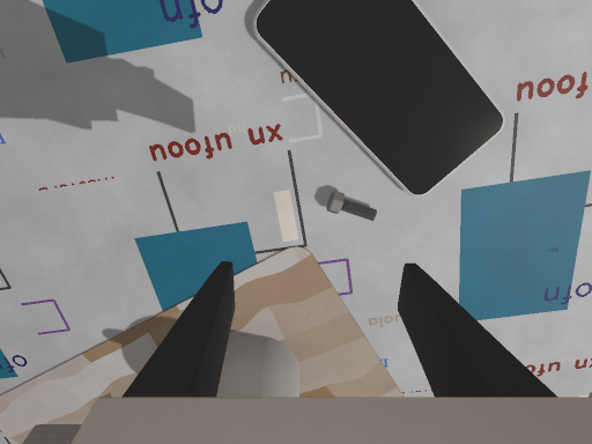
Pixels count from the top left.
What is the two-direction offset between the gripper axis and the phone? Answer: 0.044 meters right and 0.056 meters up
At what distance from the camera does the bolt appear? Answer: 0.226 meters
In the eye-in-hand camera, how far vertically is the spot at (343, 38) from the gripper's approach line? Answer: 0.077 meters up
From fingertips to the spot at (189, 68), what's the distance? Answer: 0.152 meters
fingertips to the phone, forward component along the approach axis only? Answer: 0.112 meters
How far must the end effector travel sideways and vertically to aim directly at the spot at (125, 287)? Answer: 0.127 meters left and 0.083 meters down
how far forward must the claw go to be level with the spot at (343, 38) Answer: 0.112 meters
